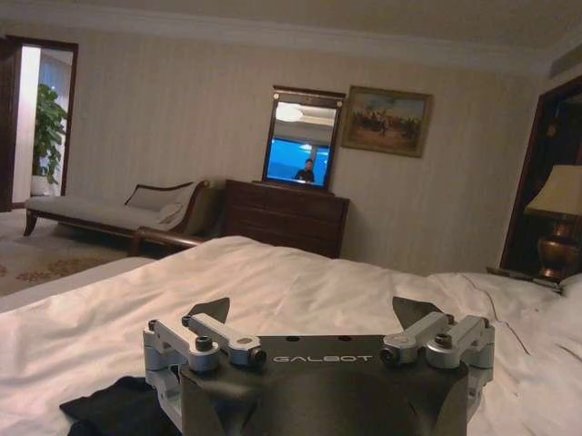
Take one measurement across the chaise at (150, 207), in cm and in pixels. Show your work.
True size ~ 183.6 cm
Opposite edges: (26, 209), (219, 207)
Size in pixels = sqrt((219 - 26)**2 + (209 - 207)**2) = 193 px
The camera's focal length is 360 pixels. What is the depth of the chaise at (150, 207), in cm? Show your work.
Depth = focal length * true size / size in pixels = 360 * 183.6 / 193 = 342.5 cm
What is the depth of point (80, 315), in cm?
72.5
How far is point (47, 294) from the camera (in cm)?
118.9
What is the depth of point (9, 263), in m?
2.641
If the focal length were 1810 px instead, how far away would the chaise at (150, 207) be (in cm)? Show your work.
Depth = focal length * true size / size in pixels = 1810 * 183.6 / 193 = 1721.8 cm
